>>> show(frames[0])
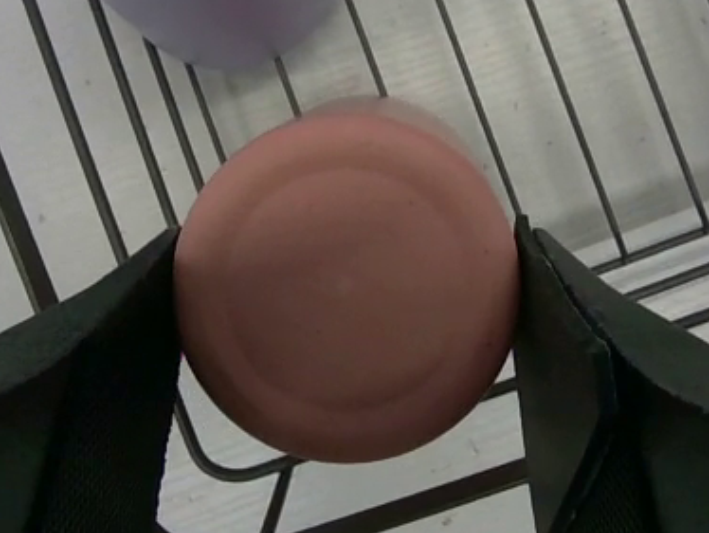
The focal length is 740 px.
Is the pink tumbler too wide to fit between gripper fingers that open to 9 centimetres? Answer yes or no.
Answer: No.
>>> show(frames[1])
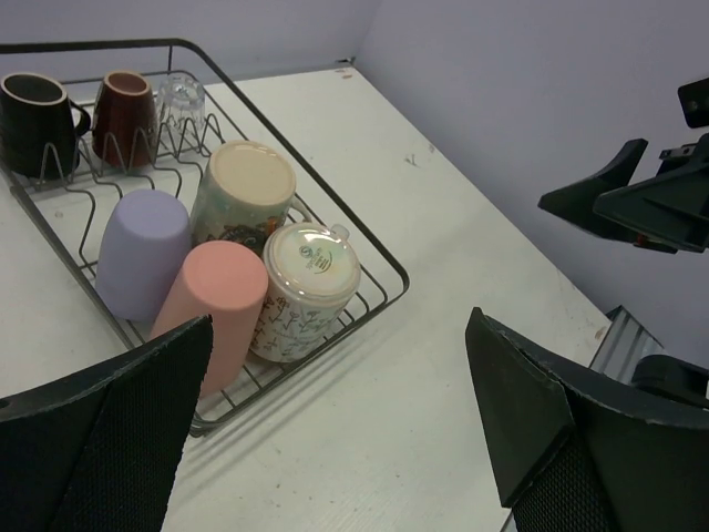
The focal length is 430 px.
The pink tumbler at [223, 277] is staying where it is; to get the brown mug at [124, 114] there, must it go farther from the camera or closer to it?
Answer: closer
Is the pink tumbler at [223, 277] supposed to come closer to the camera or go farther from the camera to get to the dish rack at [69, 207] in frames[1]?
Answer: farther
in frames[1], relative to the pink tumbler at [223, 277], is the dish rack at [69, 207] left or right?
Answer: left
